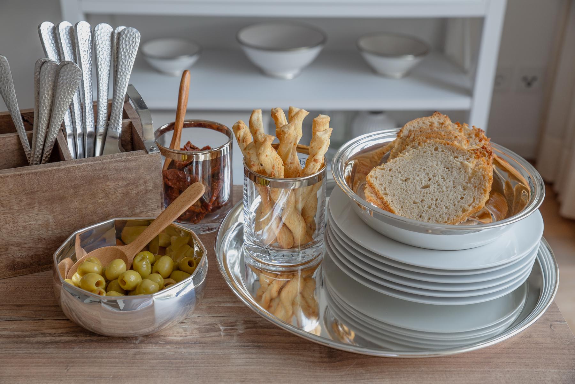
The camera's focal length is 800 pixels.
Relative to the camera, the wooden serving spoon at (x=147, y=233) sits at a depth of 829 millimeters.
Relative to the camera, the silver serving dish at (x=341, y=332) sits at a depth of 788 millimeters.
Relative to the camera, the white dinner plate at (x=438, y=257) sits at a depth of 810 millimeters.
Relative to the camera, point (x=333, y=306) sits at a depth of 826 millimeters.
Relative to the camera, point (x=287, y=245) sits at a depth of 860 millimeters.
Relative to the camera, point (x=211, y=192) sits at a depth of 939 millimeters.
